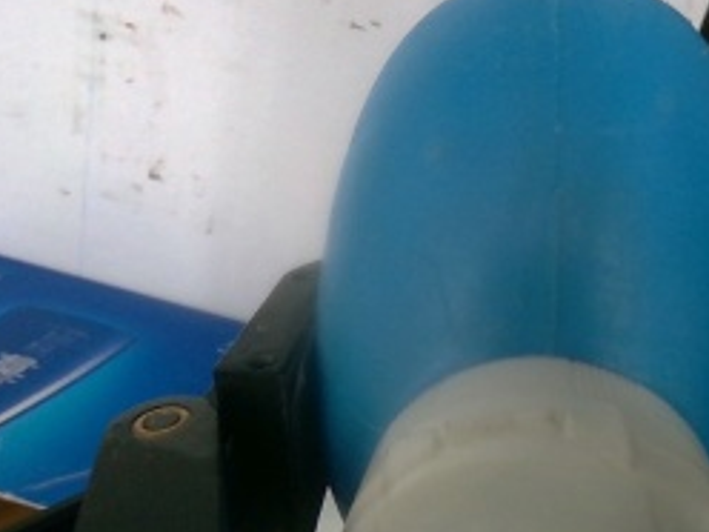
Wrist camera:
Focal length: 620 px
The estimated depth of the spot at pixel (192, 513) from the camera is 5.8 centimetres.
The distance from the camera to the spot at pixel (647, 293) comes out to 6.6 centimetres.
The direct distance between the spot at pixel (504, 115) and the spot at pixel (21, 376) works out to 30.0 centimetres.
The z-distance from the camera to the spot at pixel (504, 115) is 7.2 centimetres.
